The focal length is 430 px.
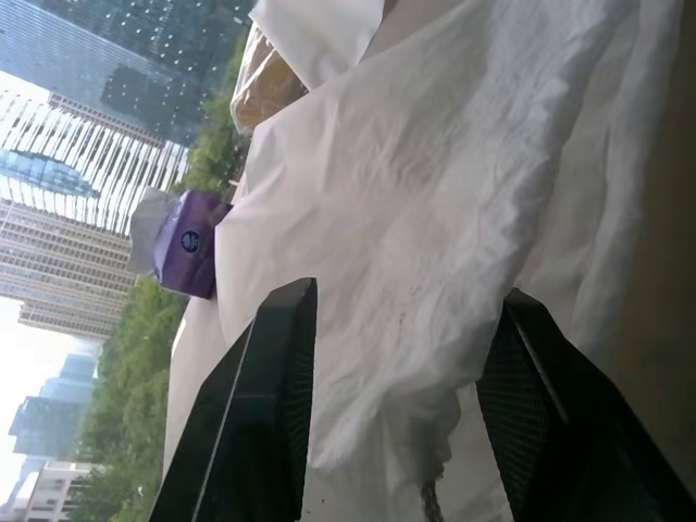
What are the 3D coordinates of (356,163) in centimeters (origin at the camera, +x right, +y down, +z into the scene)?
(0.4, -5.2, 22.7)

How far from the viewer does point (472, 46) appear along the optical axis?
0.196 m

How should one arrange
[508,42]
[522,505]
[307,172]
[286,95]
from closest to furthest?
1. [522,505]
2. [508,42]
3. [307,172]
4. [286,95]

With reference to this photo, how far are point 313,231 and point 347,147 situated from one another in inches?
1.95

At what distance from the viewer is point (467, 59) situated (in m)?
0.195

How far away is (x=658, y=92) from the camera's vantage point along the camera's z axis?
0.099 metres

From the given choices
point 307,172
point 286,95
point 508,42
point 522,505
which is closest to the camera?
point 522,505

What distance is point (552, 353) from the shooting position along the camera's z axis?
0.068 m

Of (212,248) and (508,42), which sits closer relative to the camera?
(508,42)

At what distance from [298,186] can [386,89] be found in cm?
7.7

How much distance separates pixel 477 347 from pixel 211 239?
0.343 m

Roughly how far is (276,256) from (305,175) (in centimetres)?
5.3

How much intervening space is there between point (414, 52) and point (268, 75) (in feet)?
0.537

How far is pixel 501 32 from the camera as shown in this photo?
0.184 m

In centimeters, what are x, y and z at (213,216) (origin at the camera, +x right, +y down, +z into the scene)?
(-12.1, -4.0, 38.6)

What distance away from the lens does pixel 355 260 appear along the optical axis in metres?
0.195

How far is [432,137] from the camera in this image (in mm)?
193

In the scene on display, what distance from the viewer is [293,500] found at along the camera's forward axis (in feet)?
0.221

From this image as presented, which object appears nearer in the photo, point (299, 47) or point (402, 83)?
point (402, 83)

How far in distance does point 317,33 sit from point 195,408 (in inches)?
13.41

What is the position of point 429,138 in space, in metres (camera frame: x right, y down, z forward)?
(0.036, -0.056, 0.194)

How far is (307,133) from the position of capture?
0.273 meters

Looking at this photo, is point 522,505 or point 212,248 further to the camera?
point 212,248
